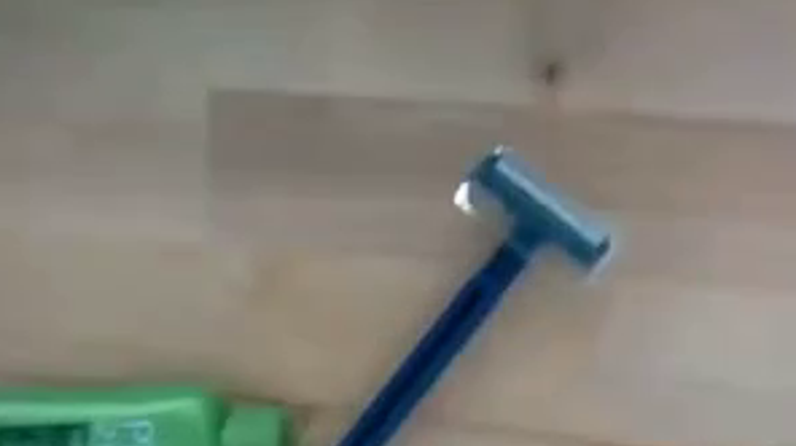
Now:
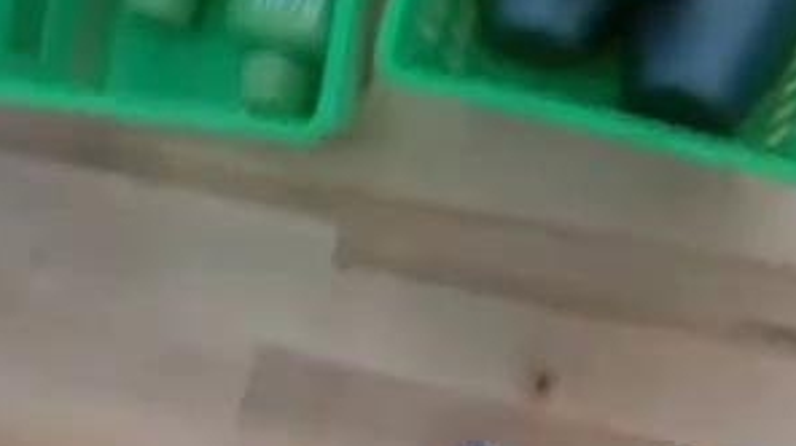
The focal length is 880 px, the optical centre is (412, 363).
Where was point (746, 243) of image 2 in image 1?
out of view
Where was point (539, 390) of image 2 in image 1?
[549, 81]
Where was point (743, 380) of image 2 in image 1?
[780, 25]
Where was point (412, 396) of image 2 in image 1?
[406, 115]
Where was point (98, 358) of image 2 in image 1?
[23, 144]
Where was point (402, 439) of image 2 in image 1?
[401, 168]
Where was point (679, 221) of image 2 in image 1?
out of view
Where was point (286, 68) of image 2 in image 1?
out of view
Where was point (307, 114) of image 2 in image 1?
out of view
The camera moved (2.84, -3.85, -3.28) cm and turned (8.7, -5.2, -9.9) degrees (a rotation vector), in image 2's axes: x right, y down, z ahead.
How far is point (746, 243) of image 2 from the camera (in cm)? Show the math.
Match in image 1: out of view, so can't triangulate
Depth by eye ~ 25.5 cm
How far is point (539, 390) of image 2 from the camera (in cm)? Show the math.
Match in image 1: (549, 81)
Lens distortion: small
With the camera's turn undone = (549, 81) rotated by (-8.7, 5.2, 9.9) degrees = (661, 252)
Disparity in y = 252 - 390 = -138 px
Pixels from centre = 252 - 363 = -111 px
Depth = (focal length * move down - pixels from centre * move ahead) / disparity = (880 * (-3.85) - (-111) * (-3.28)) / (-138) = (-3388 - 364.08) / (-138) = -3752.08 / (-138) = 27.2 cm
